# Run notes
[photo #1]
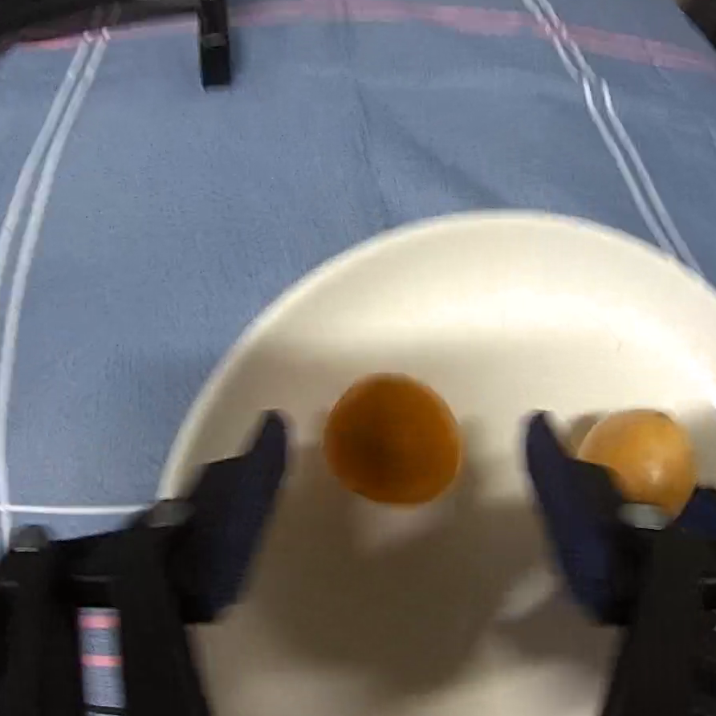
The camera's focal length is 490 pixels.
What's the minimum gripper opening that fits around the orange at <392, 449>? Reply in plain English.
Maybe 0.038 m.
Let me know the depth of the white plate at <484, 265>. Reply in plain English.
0.174 m.
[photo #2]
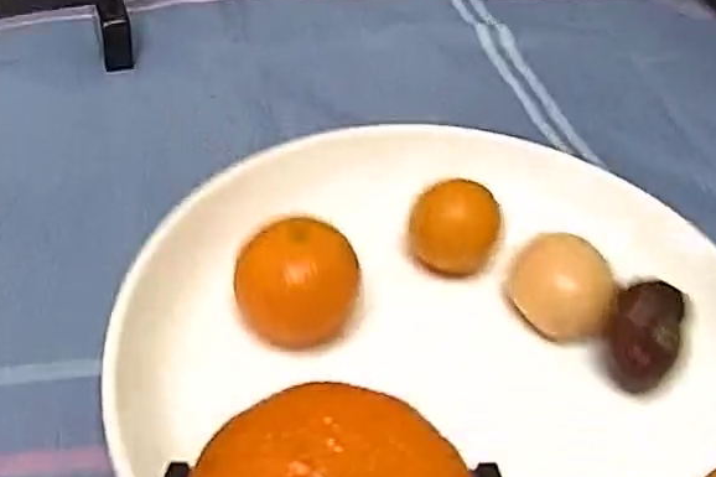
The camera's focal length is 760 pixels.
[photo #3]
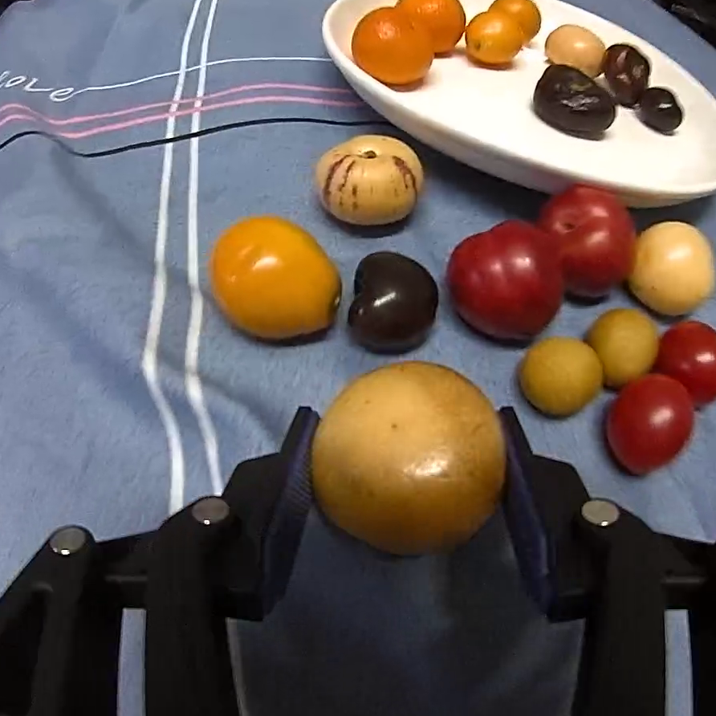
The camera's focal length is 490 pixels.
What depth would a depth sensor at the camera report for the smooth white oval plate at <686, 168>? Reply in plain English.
0.244 m or so.
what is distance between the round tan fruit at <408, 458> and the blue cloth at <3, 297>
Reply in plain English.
roughly 0.163 m
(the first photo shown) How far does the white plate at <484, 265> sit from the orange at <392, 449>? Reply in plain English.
Best guess: 0.080 m.
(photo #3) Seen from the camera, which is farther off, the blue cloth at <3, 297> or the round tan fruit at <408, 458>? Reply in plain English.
I'd go with the blue cloth.
